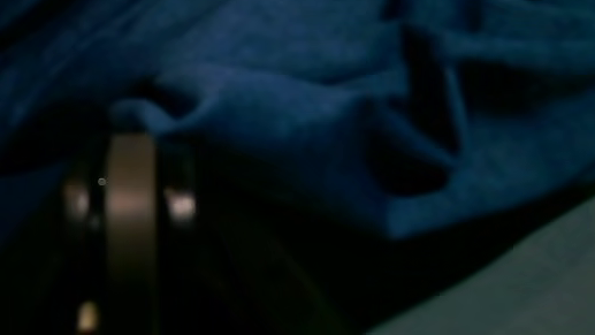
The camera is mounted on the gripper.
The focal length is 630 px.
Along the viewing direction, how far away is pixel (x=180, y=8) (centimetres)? I'd estimate 26.8 centimeters.
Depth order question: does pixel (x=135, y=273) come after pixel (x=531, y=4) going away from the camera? No.
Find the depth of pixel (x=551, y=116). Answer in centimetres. Pixel (x=551, y=116) sits about 22.1 centimeters away.
